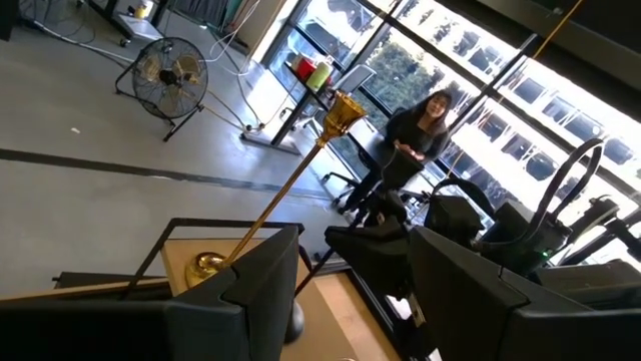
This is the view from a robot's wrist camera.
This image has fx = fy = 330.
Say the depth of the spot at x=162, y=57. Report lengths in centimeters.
Looks like 214.2 cm.
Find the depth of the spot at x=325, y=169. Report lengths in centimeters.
I'd say 358.2 cm.
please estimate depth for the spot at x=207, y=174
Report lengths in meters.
It's roughly 2.210 m from the lens.
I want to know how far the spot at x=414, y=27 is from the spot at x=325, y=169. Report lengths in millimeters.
I'd say 1957 mm.
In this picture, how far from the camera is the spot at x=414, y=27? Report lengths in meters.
Its depth is about 3.731 m.
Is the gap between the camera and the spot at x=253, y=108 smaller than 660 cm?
yes
